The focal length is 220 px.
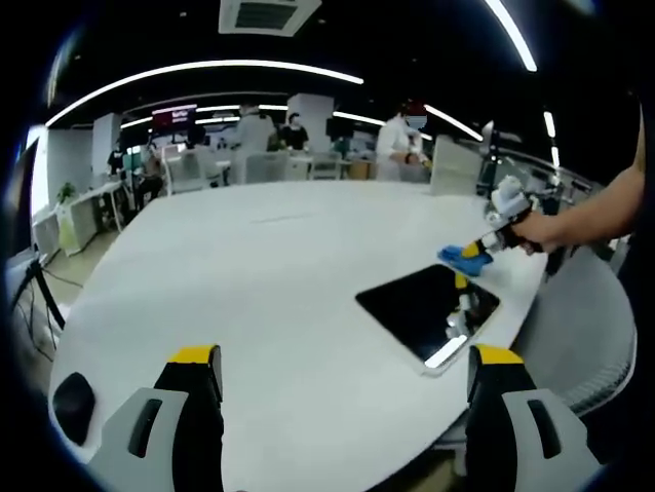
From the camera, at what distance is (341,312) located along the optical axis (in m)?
0.287

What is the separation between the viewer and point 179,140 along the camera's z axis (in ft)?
6.661

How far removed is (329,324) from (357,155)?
13.411 ft

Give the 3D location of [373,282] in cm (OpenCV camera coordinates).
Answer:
(7.6, 6.2, 35.7)

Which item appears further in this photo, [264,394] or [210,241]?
[210,241]

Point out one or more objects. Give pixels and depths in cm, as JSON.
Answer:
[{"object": "white table", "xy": [266, 297], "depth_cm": 30.6}]

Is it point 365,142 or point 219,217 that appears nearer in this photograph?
point 219,217

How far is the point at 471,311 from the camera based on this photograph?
0.911 feet

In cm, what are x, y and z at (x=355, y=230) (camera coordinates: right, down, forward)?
(7.5, -4.1, 57.4)

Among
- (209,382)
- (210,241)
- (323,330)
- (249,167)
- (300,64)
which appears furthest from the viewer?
(300,64)

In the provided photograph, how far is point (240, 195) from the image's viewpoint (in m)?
0.890

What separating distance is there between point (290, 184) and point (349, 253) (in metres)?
0.838

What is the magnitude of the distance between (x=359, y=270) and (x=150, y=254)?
474 millimetres

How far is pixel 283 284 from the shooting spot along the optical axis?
0.340m

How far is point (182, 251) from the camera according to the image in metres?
0.411

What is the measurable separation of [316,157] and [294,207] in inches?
103.97

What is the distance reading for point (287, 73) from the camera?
3.700m

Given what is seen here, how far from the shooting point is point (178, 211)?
685 millimetres
